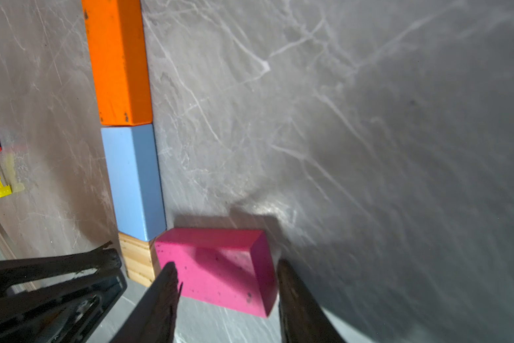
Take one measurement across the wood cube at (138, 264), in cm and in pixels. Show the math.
Physical size ≈ 2.8 cm
Edges: (134, 238), (142, 285)
Apparent size = √((142 - 134)² + (285 - 238)²) = 48 px
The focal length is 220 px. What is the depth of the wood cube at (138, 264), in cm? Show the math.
Distance from the camera = focal length · physical size / apparent size = 220 · 2.8 / 48 = 12.8 cm
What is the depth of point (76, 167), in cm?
18.3
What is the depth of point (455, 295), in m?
0.067
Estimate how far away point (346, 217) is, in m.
0.079
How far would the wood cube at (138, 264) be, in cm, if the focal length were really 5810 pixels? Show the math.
Distance from the camera = focal length · physical size / apparent size = 5810 · 2.8 / 48 = 338.9 cm
